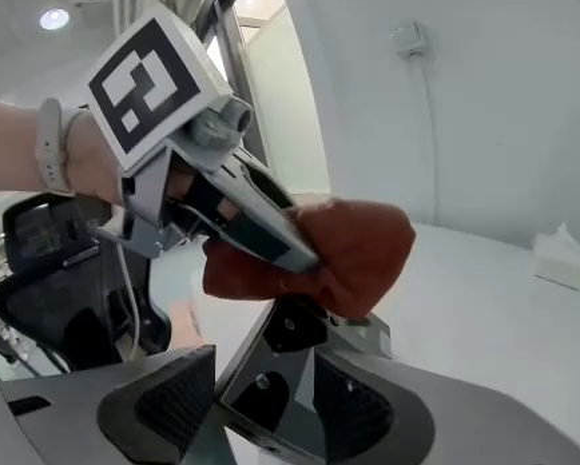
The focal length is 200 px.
Could you estimate how far pixel column 80, row 150 is from the camera in inches?
Answer:
roughly 3.5 inches
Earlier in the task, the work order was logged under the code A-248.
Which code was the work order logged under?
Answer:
The work order was logged under the code A-248.
How far back from the lens is pixel column 362, row 245 in inches?
Answer:
roughly 5.3 inches
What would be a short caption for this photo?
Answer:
Hand-held gripper holding a reddish cloth
Find the real distance, not the image one, between the cloth @ column 357, row 250 and pixel column 114, row 234. In inches, please.
Answer:
roughly 7.5 inches
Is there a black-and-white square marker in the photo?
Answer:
Yes, there is.
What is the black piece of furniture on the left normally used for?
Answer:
Sitting on
